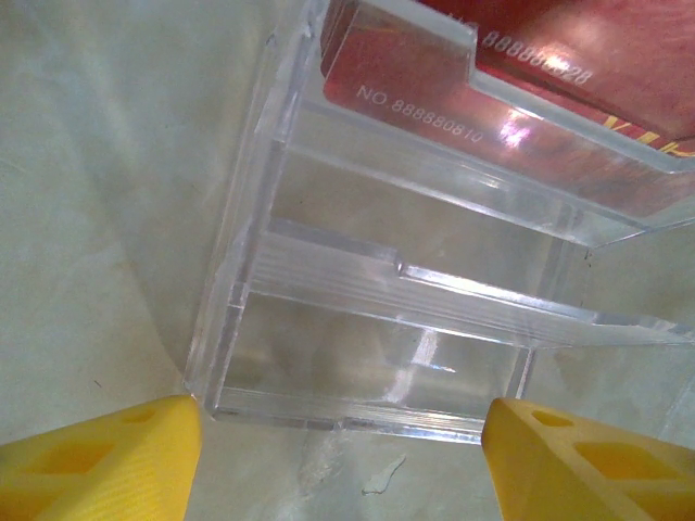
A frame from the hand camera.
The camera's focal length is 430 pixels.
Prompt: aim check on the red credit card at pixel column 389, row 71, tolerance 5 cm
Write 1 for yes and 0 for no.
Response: 0

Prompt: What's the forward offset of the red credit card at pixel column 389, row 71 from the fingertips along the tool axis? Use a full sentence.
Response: Only counting the approach direction, the red credit card at pixel column 389, row 71 is forward of the fingertip plane by 1 cm.

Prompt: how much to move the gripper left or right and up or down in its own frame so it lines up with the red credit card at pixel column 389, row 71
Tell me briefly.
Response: It's 1 cm to the right and 7 cm up.

